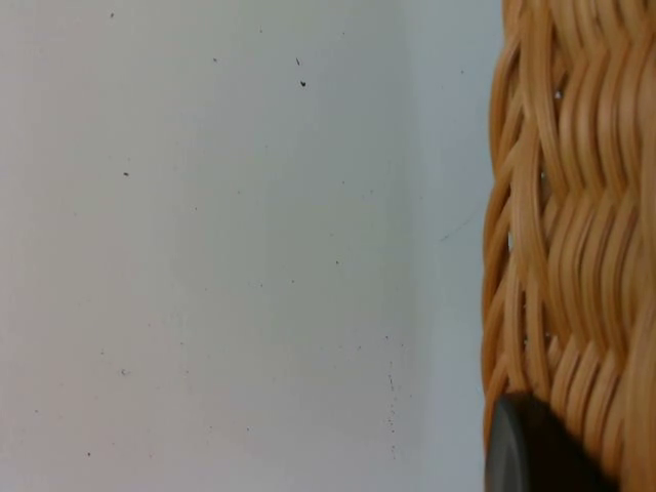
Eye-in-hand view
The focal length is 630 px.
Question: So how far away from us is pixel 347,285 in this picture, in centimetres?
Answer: 32 cm

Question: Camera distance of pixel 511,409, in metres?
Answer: 0.11 m

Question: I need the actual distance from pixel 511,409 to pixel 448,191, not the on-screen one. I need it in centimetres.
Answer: 26 cm

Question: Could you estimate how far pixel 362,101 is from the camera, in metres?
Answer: 0.33 m

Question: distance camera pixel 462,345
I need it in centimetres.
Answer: 35 cm

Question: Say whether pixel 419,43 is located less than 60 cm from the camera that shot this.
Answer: yes

